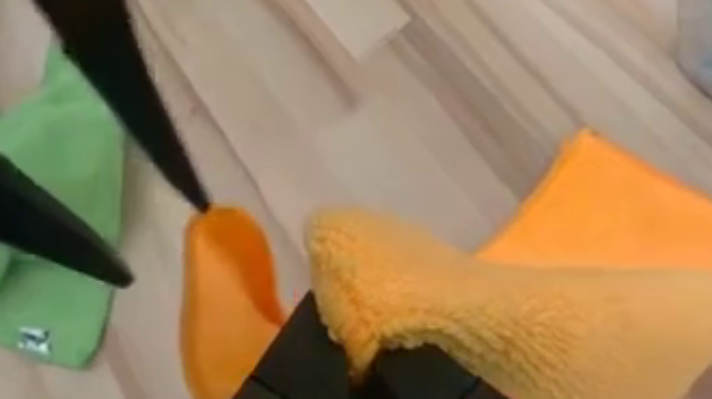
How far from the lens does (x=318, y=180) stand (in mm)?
415

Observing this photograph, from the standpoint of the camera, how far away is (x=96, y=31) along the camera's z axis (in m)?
0.146

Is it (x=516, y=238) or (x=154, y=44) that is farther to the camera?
(x=154, y=44)

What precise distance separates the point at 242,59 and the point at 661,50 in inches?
9.65

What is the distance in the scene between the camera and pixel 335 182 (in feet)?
1.349

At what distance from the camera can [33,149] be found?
40.1 cm

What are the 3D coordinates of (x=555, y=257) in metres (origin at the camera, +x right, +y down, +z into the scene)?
(0.096, 0.028, 0.352)

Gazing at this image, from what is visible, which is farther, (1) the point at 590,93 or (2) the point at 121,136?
(2) the point at 121,136

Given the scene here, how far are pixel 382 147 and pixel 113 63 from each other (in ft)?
0.875

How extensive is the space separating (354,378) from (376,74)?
35.5cm

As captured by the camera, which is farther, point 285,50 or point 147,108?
point 285,50

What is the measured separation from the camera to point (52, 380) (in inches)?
16.78

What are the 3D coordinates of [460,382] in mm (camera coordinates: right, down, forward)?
(11, 20, 76)

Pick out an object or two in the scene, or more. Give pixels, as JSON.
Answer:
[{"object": "orange towel", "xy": [469, 324]}]

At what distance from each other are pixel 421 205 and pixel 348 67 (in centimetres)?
10.1

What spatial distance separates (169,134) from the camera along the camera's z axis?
0.546ft

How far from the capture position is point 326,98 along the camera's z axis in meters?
0.429

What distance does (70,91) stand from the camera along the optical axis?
0.445 meters
